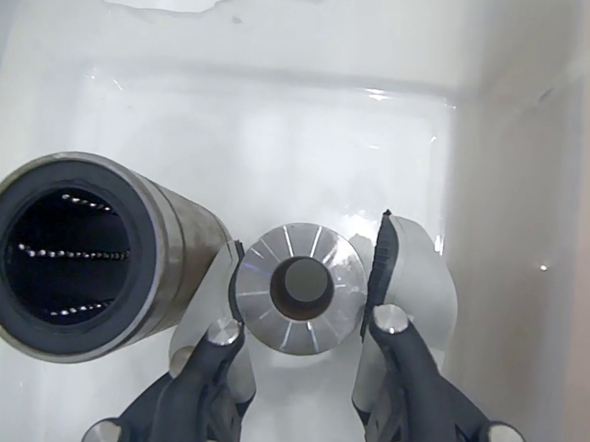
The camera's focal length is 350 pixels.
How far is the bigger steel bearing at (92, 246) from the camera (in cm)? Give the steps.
Physical size ≈ 5.0 cm
Opposite edges: (36, 357), (132, 171)
Apparent size = √((132 − 36)² + (357 − 171)²) = 209 px
Depth = focal length × physical size / apparent size = 350 × 5.0 / 209 = 8.4 cm
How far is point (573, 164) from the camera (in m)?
0.083
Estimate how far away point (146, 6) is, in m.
0.158
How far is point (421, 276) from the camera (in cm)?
10.1
